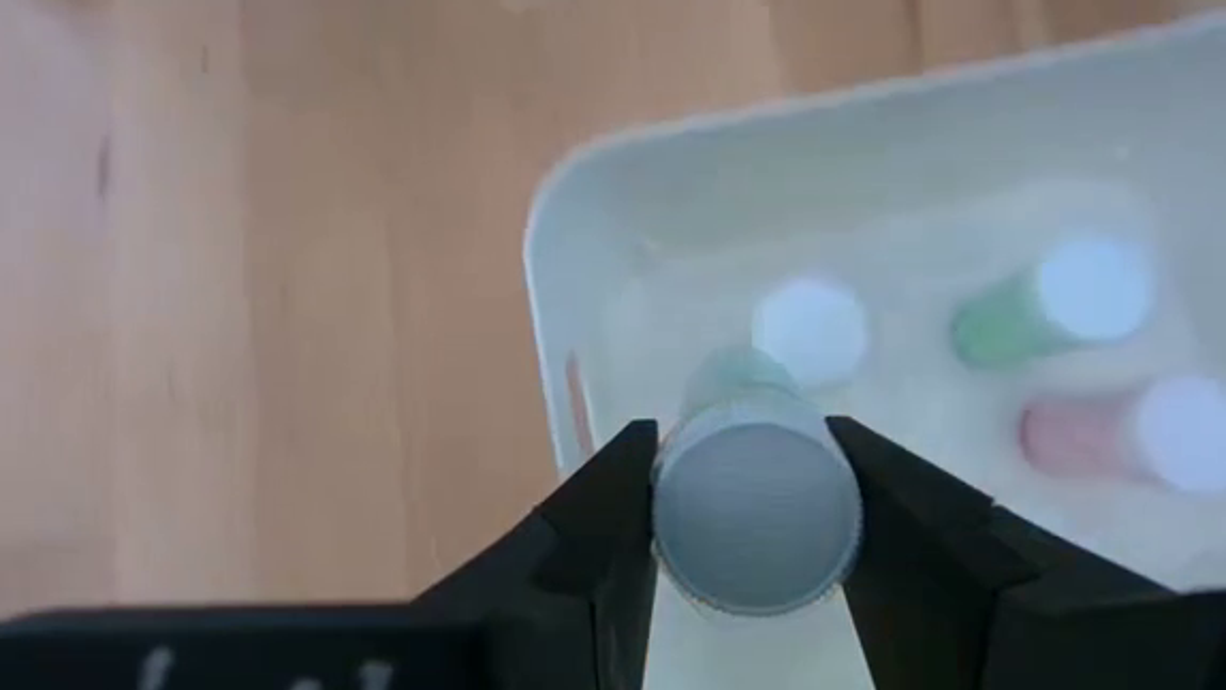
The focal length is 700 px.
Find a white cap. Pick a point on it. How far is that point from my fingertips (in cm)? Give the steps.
Where the fingertips would meet: at (746, 453), depth ≈ 10.9 cm
White cap: at (1192, 421), depth ≈ 14.9 cm
Ahead = object depth - fingertip depth = 14.9 - 10.9 = 4.0 cm
Right of the fingertips ≈ 10.1 cm
Down from the fingertips ≈ 0.0 cm
Straight-line distance = sqrt(ahead^2 + right^2 + down^2) = sqrt(4.0^2 + 10.1^2 + 0.0^2) = 10.9 cm
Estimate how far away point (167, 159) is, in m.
0.239
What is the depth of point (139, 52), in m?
0.246
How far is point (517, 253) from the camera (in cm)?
22.7
